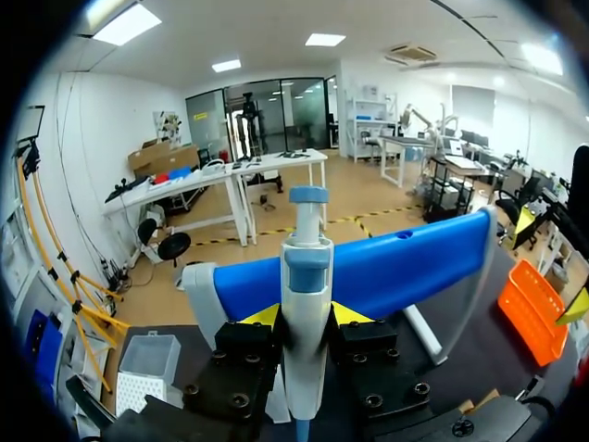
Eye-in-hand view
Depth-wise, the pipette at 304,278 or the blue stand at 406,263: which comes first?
Looking at the pipette at 304,278 and the blue stand at 406,263, what sits nearer the lens is the pipette.

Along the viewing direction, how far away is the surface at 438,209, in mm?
The surface at 438,209 sits 1944 millimeters from the camera.

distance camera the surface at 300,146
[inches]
From where the picture was taken, the surface at 300,146 is about 214.6 inches away.

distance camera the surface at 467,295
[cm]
Looking through the camera, the surface at 467,295 is about 30.9 centimeters away.

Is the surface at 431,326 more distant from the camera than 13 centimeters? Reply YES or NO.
YES

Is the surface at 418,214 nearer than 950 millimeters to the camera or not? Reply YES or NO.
NO

